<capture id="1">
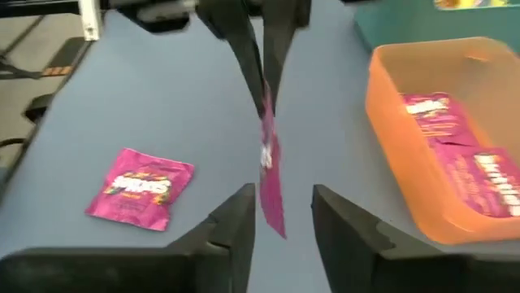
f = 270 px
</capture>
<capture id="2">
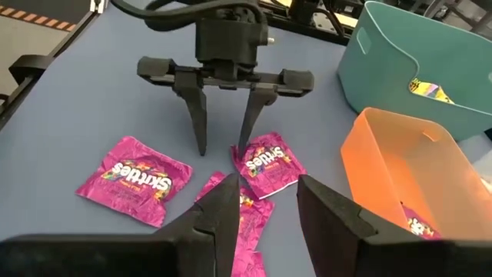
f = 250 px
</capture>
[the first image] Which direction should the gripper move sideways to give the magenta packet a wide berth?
Right
